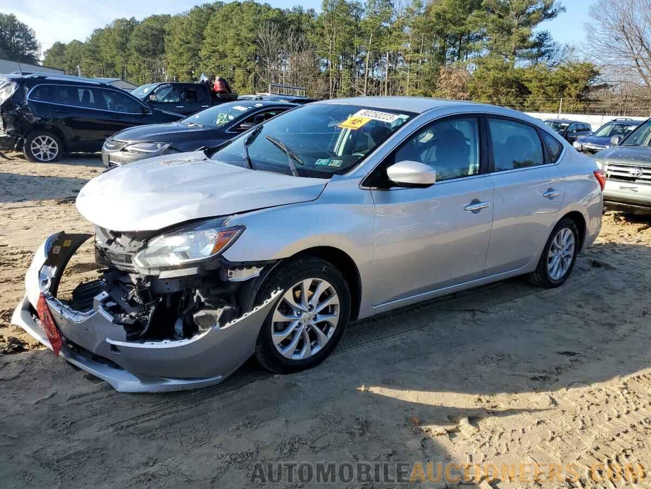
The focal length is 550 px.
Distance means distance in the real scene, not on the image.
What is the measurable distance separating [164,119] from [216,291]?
11107 mm

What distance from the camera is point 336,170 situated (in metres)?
3.77

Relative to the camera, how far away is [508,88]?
4357cm

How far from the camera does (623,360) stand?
4.17 meters

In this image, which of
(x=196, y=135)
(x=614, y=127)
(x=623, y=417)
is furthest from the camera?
(x=614, y=127)

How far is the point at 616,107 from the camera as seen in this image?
35.8 meters

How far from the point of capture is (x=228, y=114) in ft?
31.7

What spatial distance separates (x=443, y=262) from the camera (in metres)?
4.20

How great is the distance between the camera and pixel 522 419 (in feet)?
10.8

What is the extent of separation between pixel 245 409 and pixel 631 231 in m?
7.44

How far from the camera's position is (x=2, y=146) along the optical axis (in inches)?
439

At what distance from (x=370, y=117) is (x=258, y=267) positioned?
1.69 metres

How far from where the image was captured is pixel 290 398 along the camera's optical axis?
10.8 ft

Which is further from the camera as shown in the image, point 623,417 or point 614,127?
point 614,127

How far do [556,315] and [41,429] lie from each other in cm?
412

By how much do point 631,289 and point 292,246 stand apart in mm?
4231

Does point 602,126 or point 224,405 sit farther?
point 602,126

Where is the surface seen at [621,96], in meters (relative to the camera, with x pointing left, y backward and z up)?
(-20.27, -38.16, 10.15)

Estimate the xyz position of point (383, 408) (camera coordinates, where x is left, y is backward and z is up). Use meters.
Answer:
(-0.34, -3.27, -0.97)

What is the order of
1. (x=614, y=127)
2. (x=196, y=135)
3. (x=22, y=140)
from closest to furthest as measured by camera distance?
(x=196, y=135)
(x=22, y=140)
(x=614, y=127)

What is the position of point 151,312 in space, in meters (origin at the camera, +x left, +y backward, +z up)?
(0.96, -3.04, -0.37)

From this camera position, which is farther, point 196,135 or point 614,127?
point 614,127

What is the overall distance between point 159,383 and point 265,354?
636mm
